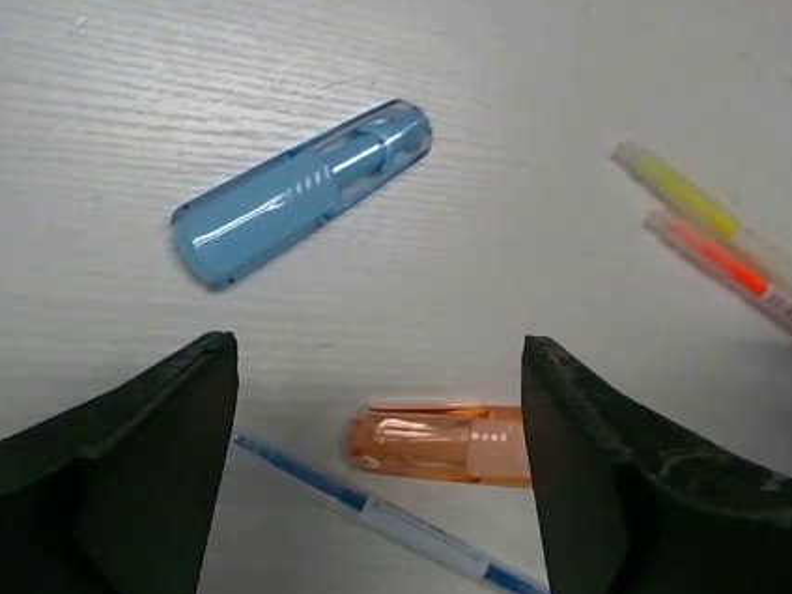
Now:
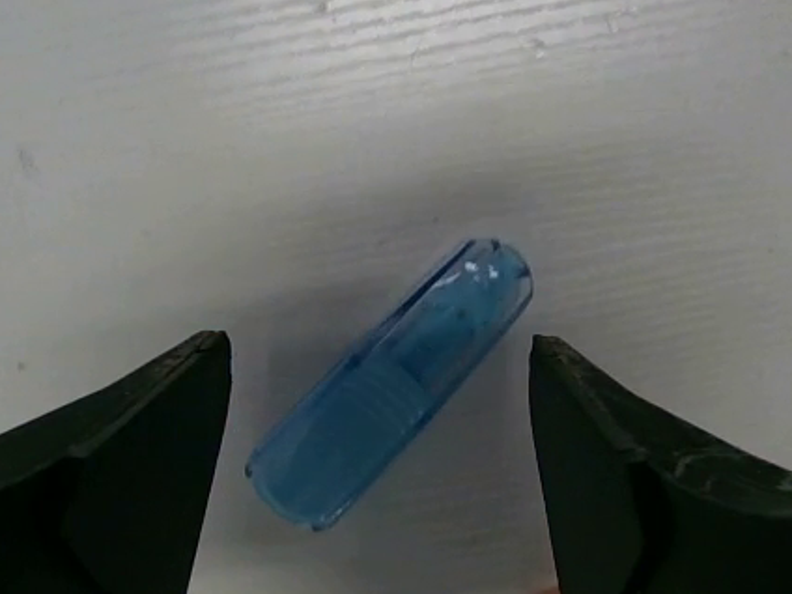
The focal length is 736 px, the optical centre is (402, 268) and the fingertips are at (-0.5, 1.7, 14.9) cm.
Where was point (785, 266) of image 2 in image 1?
[584, 198]
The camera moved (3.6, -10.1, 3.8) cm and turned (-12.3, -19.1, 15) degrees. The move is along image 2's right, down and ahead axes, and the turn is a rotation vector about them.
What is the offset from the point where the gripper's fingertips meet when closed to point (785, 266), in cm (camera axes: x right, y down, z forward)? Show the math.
Match in image 1: (584, 198)
Lens distortion: small
Corrected for the turn = (584, 198) rotated by (12.3, 19.1, -15) degrees = (843, -84)
Parallax in y = -84 - 266 = -350 px
Pixels from centre = -84 - 268 = -352 px
Depth = (focal length * move down - pixels from centre * move ahead) / parallax = (736 * (-10.1) - (-352) * 3.8) / (-350) = (-7433.6 - (-1337.6)) / (-350) = -6096 / (-350) = 17.4 cm
Right of the camera = (x - centre x) * depth / focal length = (785 - 402) * 17.4 / 736 = 9.1 cm
Down from the camera = (y - centre y) * depth / focal length = (266 - 268) * 17.4 / 736 = 0.0 cm
Offset = (right, down, depth) - fingertips = (9.1, 0.0, 17.4) - (-0.5, 1.7, 14.9) = (9.6, -1.7, 2.5) cm
Between the fingers? no
